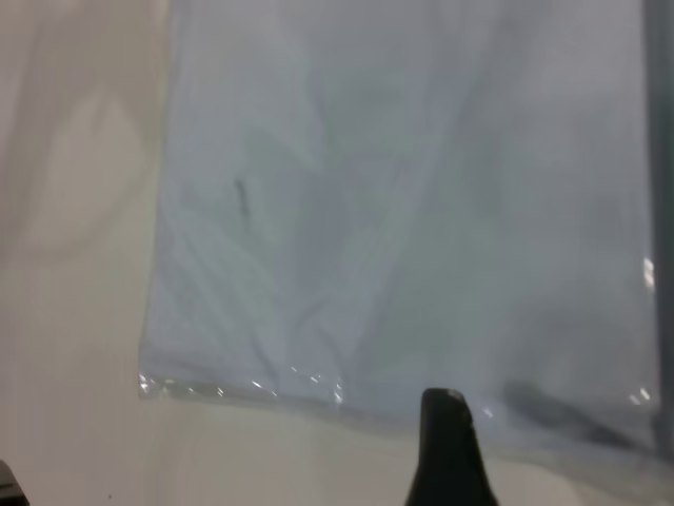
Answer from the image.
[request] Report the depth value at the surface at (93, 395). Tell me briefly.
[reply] The surface at (93, 395) sits 12.8 in from the camera.
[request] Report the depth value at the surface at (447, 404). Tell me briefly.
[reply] The surface at (447, 404) sits 4.6 in from the camera.
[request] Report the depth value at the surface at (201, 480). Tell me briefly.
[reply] The surface at (201, 480) sits 10.1 in from the camera.
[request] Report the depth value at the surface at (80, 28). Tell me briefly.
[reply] The surface at (80, 28) sits 14.5 in from the camera.
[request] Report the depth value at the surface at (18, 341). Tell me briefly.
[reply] The surface at (18, 341) sits 15.5 in from the camera.
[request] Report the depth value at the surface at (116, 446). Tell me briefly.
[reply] The surface at (116, 446) sits 12.0 in from the camera.
